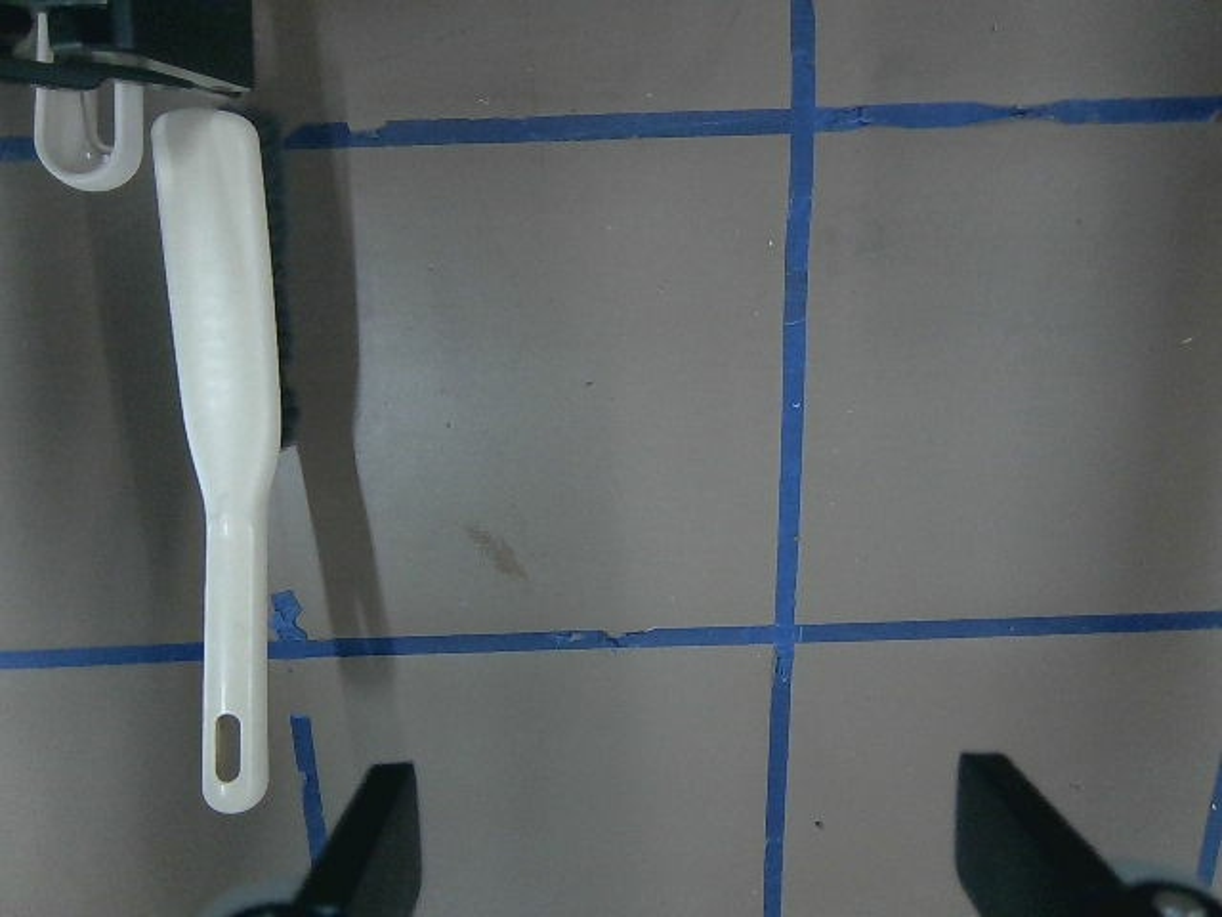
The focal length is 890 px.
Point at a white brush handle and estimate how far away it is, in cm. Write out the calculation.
Pixel: (205, 151)
Edges: (204, 110), (258, 799)
Apparent size = sqrt((258 - 204)**2 + (799 - 110)**2) = 691 px
True size ~ 26.6 cm
Depth = focal length * true size / apparent size = 890 * 26.6 / 691 = 34.3 cm
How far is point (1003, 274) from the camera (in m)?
0.39
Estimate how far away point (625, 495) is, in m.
0.42
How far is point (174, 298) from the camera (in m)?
0.34
